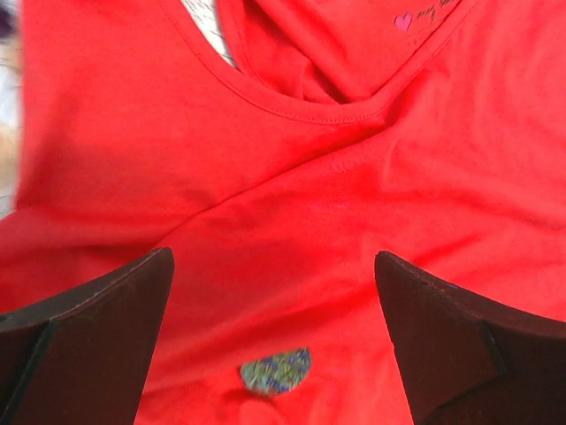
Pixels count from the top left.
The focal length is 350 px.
Question: depth of the printed pink heart
A. 0.208 metres
B. 0.318 metres
Answer: A.

Question: how far left-right is the printed pink heart relative to the hand
A. right by 0.078 metres
B. left by 0.078 metres
Answer: A.

Question: Q: how far are the fingertips from the round brooch?
A. 0.052 metres
B. 0.097 metres
Answer: B.

Question: Suppose you drive the end effector forward by 0.04 metres. Would you still come up short of the red cloth at pixel (274,192)?
A. Yes
B. No
Answer: A.

Question: Are the gripper and the red cloth at pixel (274,192) aligned to within 0.03 metres?
A. Yes
B. No
Answer: A.

